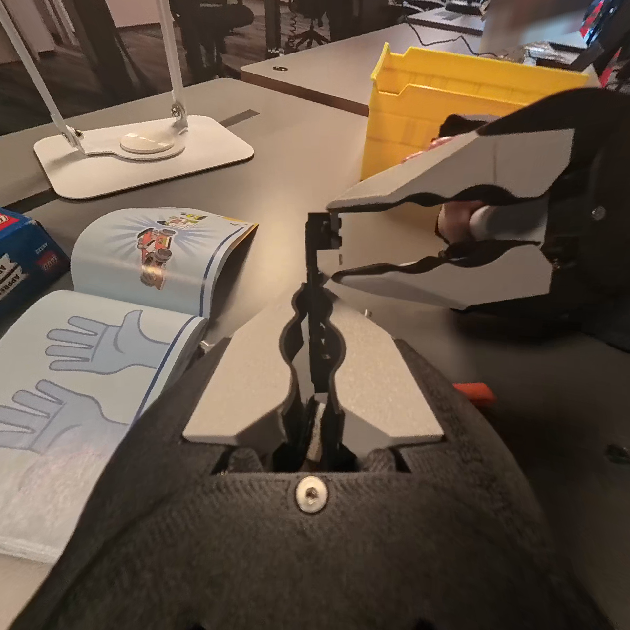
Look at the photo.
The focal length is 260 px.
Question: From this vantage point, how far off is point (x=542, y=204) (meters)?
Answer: 0.131 meters from the camera.

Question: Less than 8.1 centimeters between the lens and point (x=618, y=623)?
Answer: No.

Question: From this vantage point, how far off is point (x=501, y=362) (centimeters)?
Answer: It's about 19.6 centimeters away.

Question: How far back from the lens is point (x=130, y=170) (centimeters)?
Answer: 30.2 centimeters from the camera.

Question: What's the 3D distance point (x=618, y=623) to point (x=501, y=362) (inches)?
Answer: Somewhere around 5.1 inches.

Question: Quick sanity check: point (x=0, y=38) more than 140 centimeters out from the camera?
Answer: Yes.

